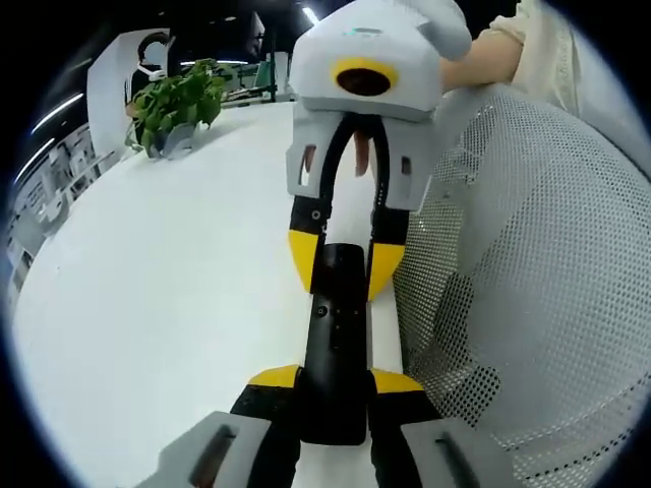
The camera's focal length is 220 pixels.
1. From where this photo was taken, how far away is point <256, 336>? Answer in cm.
14.0
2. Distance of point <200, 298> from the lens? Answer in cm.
15.4
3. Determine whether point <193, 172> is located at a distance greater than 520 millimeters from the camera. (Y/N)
N
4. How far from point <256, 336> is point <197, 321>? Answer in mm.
53
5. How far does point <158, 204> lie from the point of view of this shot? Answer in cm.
24.3
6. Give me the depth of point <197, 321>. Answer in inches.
5.5
